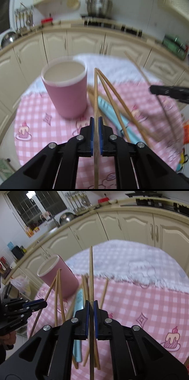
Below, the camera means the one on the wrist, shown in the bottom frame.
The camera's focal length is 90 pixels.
**Question:** Could you estimate how far the light-blue utensil at <78, 304> is from the camera?
**Answer:** 221 mm

**Question:** Between the light-blue utensil at <78, 304> and the surface at <22, 234>, what's the distance?
**Answer:** 1703 mm

**Question:** Is the round table at <156, 301> farther from the camera than the white fringed cloth at <134, 263>, or is it the other way around?
**Answer:** the white fringed cloth

**Question:** What's the depth to the surface at <77, 237>?
**Answer:** 1032 mm

**Question:** Tell me the distance between the camera and the surface at <70, 308>.
**Answer:** 235 mm

**Question:** Checking: how far is the surface at <35, 230> from my camera right now?
**Answer:** 1100 mm

**Question:** Taking depth into account, what's the distance between the white fringed cloth at <134, 263> and the round table at <156, 301>?
**Answer:** 128 mm

**Question:** What's the range from the camera to the surface at <22, 234>?
**Answer:** 980 mm

